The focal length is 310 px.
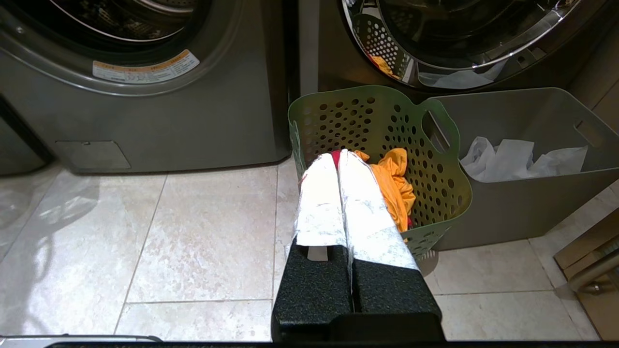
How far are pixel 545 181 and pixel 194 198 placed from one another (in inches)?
33.28

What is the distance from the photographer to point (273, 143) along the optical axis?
2.991 ft

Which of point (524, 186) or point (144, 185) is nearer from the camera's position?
point (524, 186)

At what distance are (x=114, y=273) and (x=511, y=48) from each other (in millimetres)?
1052

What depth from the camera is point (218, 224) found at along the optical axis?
0.847 meters

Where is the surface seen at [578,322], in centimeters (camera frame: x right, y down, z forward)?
(61.7, 34.2, 71.3)

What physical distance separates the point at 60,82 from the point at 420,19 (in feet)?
2.656

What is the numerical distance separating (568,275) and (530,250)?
0.312ft

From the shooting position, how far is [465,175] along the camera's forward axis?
572 mm

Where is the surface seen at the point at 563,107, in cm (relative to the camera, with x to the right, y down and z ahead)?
(62.2, -16.3, 76.1)

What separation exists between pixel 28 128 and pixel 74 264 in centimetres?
43.1

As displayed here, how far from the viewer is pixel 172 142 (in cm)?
85.5

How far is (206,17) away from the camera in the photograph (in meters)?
0.660

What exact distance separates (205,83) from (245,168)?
31.6 cm

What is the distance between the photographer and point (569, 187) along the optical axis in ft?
2.094

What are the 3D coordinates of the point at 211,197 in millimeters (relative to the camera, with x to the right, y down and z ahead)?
(-288, 68, 906)

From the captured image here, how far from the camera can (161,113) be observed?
0.782 metres

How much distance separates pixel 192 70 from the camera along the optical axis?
724mm

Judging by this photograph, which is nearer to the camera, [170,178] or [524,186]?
[524,186]

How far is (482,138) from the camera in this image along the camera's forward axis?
0.844m
